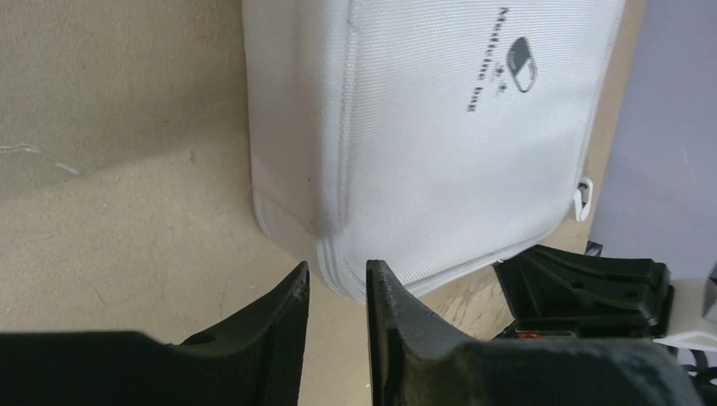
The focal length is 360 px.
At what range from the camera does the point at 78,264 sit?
0.577ft

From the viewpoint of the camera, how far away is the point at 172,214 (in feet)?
0.643

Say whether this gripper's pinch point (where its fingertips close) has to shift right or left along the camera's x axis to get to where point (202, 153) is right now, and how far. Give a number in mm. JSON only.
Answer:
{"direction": "left", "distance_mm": 80}

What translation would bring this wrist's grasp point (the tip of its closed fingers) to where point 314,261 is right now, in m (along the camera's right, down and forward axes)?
(-0.015, 0.001, 0.022)

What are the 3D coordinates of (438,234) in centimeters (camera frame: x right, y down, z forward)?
(4.2, 1.6, 20.5)

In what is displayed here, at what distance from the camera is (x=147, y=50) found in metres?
0.166

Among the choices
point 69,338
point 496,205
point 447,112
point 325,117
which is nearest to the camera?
point 69,338

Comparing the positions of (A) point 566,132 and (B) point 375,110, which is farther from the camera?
(A) point 566,132

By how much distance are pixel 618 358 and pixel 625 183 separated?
0.753m

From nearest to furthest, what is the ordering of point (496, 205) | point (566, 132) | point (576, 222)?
point (496, 205) < point (566, 132) < point (576, 222)

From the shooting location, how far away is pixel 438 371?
0.146ft

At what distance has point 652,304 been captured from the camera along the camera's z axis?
0.243 metres

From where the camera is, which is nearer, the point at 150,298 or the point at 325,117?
the point at 325,117

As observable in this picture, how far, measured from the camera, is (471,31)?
0.170 metres

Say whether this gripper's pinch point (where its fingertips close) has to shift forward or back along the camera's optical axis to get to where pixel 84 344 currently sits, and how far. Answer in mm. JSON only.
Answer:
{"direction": "back", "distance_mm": 114}

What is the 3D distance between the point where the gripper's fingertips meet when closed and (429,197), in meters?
0.068

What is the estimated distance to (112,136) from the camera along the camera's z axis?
0.552 ft

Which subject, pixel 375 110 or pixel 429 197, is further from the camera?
pixel 429 197

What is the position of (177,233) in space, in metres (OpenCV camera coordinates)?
(-0.104, 0.015, 0.201)

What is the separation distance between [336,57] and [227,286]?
0.530 feet

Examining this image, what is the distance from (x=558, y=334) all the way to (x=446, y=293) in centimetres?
14.1

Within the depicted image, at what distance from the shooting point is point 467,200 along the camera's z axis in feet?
0.698

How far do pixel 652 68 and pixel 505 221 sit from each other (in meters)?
0.520

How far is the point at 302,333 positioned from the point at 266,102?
0.377ft

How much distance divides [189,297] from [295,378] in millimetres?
138

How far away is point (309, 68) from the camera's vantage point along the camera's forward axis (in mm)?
143

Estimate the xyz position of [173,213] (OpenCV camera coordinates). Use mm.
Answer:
(-103, 4, 196)
